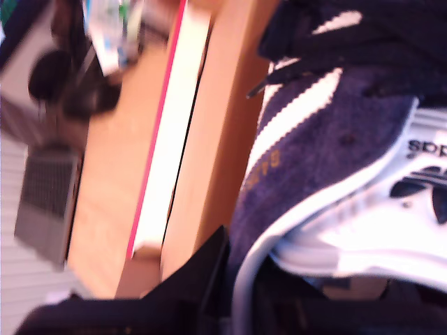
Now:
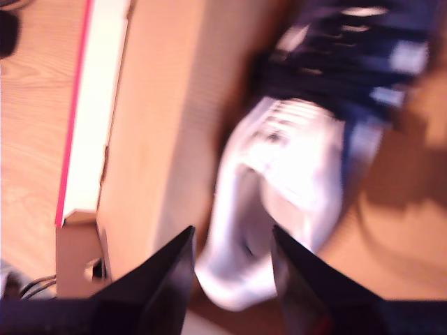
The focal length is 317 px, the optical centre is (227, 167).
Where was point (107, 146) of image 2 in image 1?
[175, 188]
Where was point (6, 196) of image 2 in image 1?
[95, 230]
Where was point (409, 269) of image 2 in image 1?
out of view
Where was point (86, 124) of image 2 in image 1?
[158, 168]
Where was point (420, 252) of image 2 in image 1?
out of view
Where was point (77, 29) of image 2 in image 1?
[161, 90]
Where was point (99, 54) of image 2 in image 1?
[173, 109]
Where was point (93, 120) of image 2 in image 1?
[164, 164]
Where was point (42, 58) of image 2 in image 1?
[134, 114]
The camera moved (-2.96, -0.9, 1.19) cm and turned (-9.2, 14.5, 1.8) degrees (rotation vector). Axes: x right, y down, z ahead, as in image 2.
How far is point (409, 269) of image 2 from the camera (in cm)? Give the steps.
In image 1: out of view, so can't triangulate
Depth ≈ 22.0 cm
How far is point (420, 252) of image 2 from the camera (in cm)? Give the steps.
In image 1: out of view, so can't triangulate
Depth ≈ 21.7 cm
